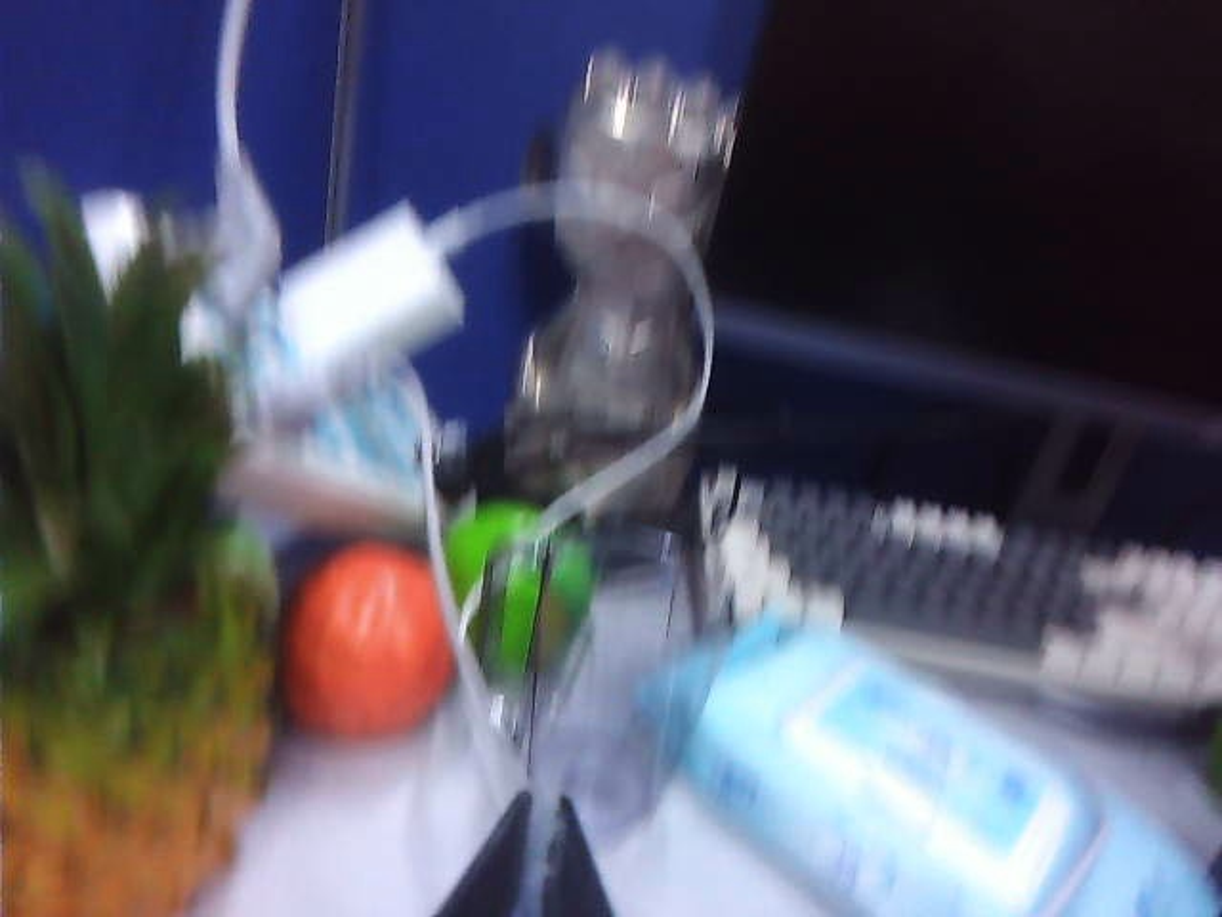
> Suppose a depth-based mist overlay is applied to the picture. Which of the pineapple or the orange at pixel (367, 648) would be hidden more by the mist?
the orange
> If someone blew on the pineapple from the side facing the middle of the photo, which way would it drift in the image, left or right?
left
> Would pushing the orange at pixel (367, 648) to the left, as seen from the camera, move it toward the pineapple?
yes
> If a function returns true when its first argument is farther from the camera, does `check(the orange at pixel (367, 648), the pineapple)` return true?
yes
